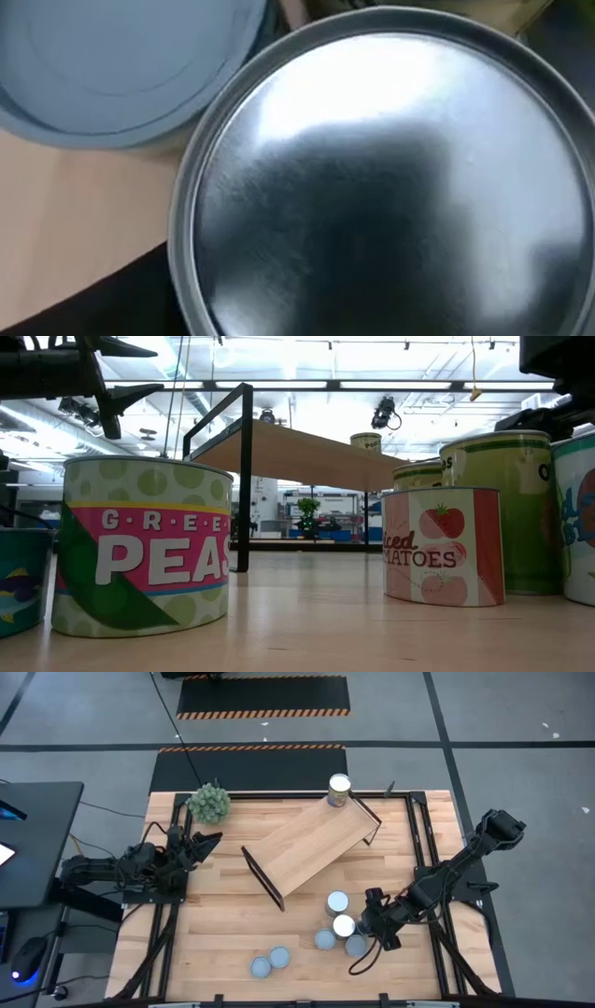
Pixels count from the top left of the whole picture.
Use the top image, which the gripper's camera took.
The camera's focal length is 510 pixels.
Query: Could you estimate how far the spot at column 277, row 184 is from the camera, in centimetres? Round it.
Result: Close to 7 centimetres.
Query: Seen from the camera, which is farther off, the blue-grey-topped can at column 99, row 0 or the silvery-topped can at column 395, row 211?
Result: My answer is the blue-grey-topped can.
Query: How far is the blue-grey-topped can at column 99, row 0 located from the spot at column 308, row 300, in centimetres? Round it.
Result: They're about 7 centimetres apart.
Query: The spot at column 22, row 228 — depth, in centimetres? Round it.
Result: That's 19 centimetres.
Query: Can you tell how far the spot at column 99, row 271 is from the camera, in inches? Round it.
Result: 7 inches.
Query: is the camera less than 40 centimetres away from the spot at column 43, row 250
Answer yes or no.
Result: Yes.
